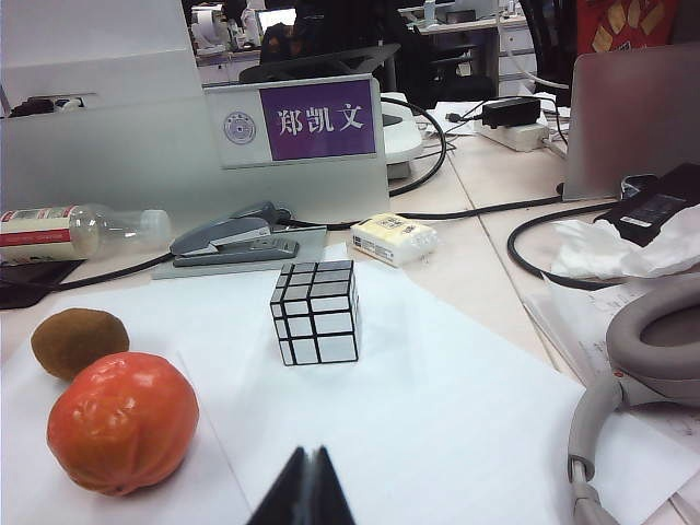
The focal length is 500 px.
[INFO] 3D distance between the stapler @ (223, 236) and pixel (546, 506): 15.6 inches
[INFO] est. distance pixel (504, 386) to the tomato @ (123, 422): 9.1 inches
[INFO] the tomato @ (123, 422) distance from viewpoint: 10.1 inches
